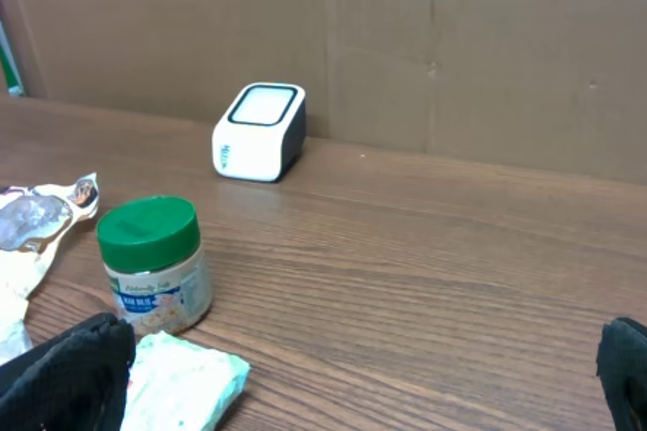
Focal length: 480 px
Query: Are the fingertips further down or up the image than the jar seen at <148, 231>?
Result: down
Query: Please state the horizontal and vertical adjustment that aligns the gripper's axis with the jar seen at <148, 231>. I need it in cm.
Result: 15.5 cm to the left, 10.2 cm down
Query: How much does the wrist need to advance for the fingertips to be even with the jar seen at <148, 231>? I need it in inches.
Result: about 7.9 in
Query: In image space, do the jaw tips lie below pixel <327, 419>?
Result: no
